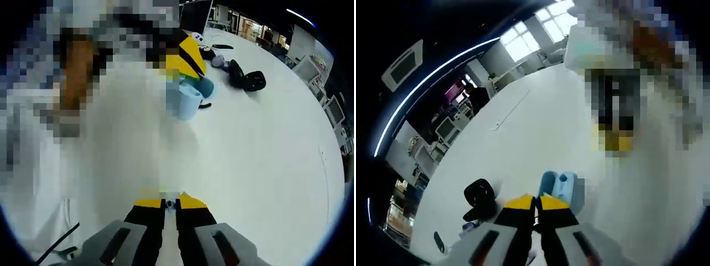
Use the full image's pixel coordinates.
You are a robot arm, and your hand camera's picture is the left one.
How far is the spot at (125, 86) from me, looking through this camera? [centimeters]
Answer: 24.4
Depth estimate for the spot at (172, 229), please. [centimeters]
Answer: 10.7
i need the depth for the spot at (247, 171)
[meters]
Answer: 0.134
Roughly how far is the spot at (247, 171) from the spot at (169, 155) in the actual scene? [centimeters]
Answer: 11.1
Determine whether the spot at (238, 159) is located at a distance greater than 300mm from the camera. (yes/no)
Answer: No.
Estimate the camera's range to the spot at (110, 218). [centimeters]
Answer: 11.3
